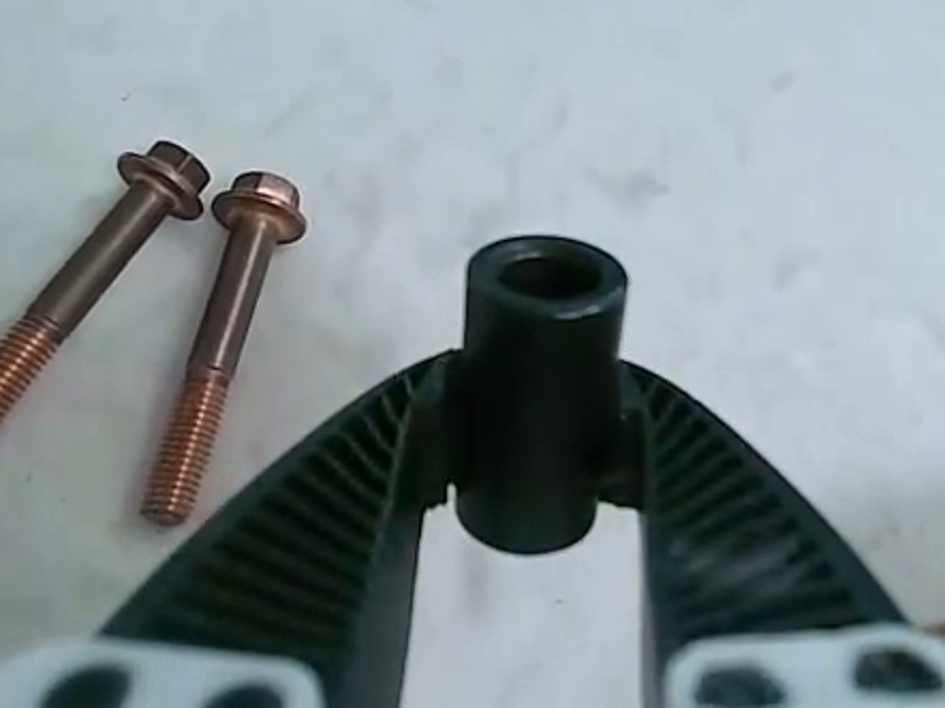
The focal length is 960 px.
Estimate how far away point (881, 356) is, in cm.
23.9
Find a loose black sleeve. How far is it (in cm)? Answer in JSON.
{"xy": [544, 358], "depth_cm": 11.6}
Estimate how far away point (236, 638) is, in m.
0.081
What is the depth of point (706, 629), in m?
0.083
